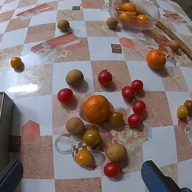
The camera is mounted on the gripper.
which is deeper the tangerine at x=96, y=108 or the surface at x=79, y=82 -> surface at x=79, y=82
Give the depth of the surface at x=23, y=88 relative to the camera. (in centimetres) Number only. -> 21.7
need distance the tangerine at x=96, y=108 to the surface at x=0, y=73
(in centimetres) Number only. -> 19.7
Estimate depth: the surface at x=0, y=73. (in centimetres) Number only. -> 22.6
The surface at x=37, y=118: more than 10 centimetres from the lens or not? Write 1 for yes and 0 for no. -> 1
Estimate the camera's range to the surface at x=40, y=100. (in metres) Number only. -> 0.211
